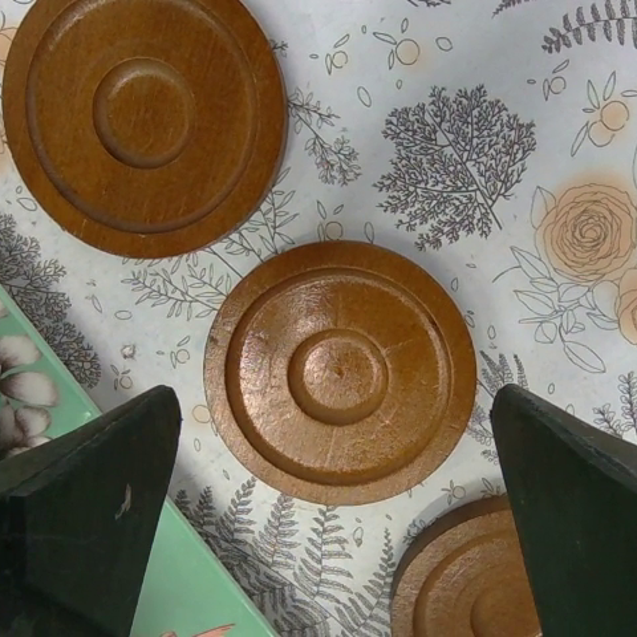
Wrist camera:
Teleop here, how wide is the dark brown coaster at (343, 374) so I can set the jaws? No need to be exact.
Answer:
Approximately 11 cm
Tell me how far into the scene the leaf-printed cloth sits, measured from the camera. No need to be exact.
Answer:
Approximately 22 cm
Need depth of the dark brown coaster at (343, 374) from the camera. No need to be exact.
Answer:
Approximately 23 cm
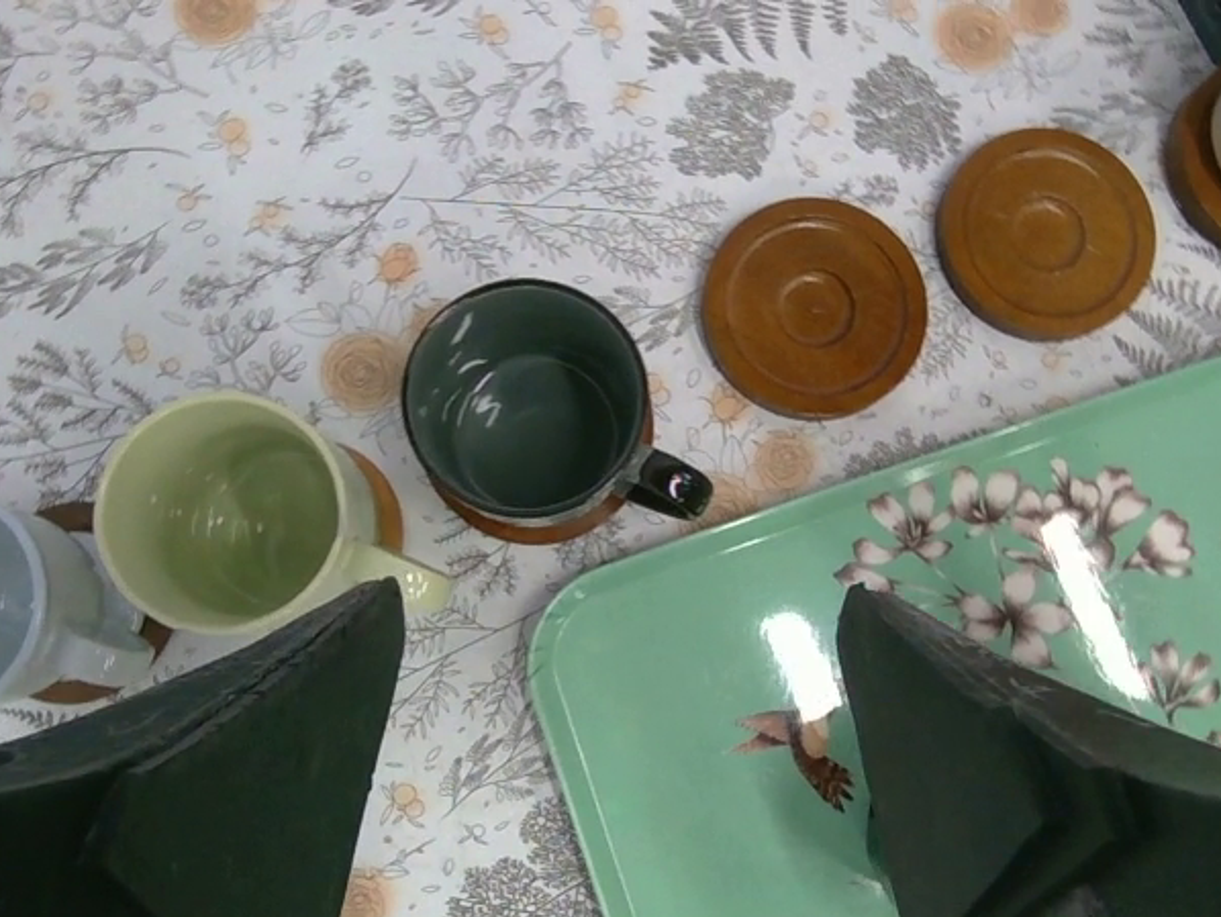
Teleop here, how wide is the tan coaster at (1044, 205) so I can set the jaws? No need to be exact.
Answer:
Approximately 11 cm
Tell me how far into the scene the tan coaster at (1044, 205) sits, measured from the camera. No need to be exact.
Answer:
Approximately 44 cm
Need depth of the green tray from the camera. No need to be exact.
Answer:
Approximately 42 cm
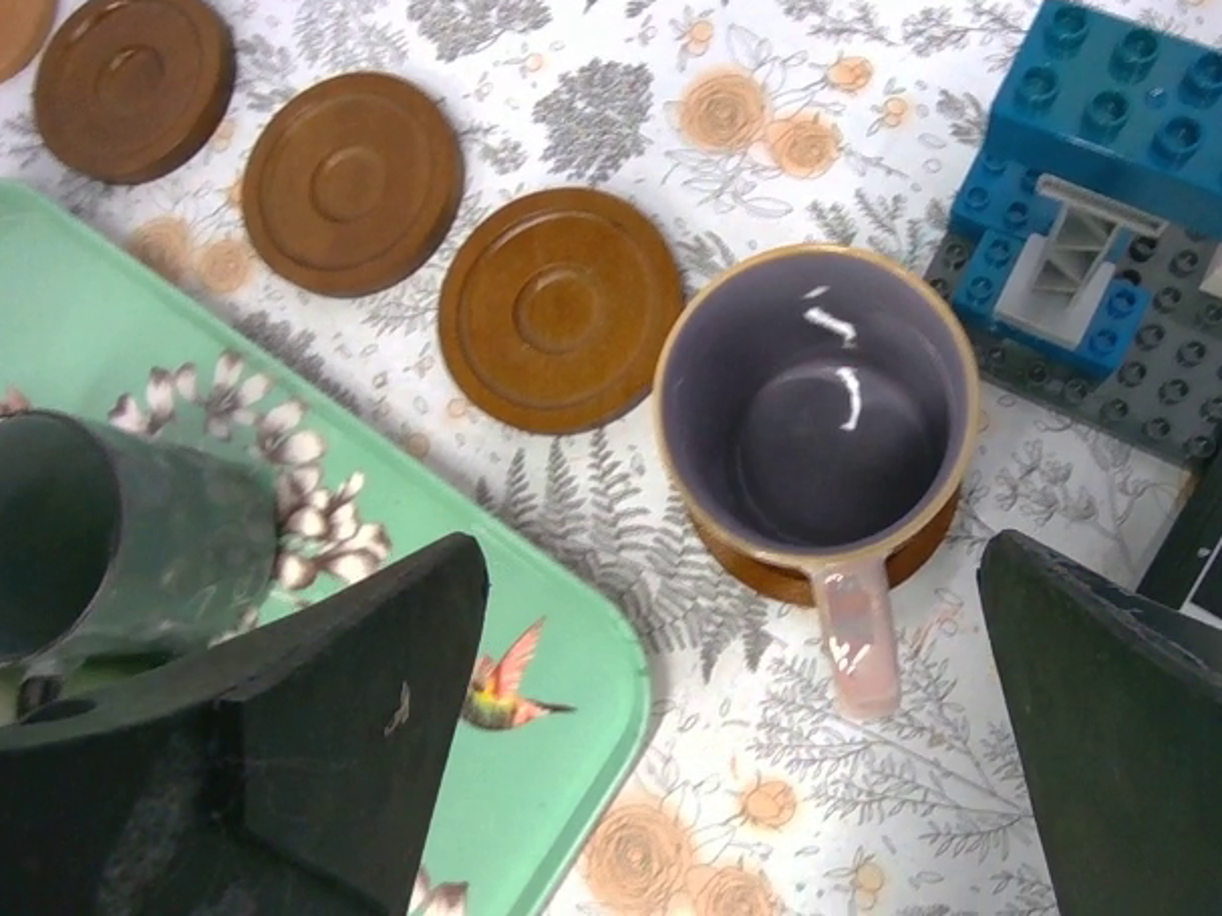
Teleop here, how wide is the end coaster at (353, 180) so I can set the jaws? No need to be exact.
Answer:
Approximately 11 cm
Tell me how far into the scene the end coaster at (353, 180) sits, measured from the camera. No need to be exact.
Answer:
Approximately 41 cm
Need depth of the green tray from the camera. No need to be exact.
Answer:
Approximately 43 cm
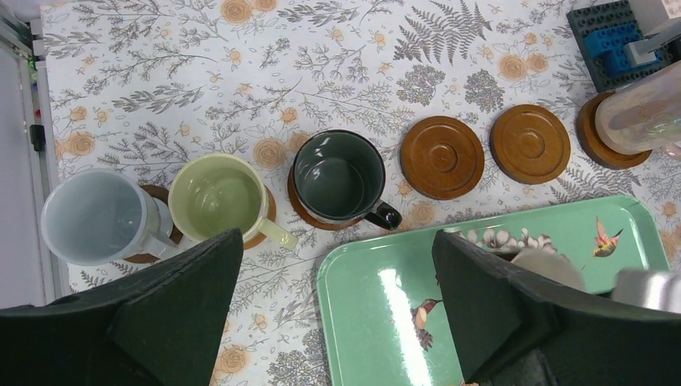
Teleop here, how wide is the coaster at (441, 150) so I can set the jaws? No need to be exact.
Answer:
Approximately 11 cm
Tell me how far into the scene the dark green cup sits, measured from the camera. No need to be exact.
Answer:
Approximately 42 cm
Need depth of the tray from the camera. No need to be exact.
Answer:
Approximately 41 cm
